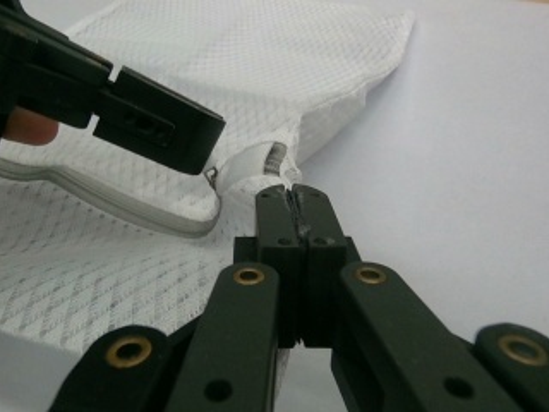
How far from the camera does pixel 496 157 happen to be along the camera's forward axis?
20.9 centimetres

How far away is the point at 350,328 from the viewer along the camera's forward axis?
0.224ft

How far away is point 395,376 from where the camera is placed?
52 mm

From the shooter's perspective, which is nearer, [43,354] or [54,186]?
[43,354]

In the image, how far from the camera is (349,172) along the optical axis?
20.2 cm

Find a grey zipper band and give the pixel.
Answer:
[117,206]

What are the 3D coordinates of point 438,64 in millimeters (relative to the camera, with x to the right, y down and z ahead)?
(122, -105, 279)

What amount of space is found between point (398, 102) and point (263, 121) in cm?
9.2

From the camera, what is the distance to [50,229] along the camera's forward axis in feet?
0.570

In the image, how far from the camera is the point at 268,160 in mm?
152

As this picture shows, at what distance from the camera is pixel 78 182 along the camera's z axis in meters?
0.180

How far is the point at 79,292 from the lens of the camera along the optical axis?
14.1cm

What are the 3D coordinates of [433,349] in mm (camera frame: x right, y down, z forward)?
(23, 21, 54)

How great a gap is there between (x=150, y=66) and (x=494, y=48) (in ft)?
0.879

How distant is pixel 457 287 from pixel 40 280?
171 millimetres

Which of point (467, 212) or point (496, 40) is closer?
point (467, 212)

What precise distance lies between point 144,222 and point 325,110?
0.367ft

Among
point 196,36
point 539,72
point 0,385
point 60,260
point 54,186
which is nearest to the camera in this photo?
point 0,385
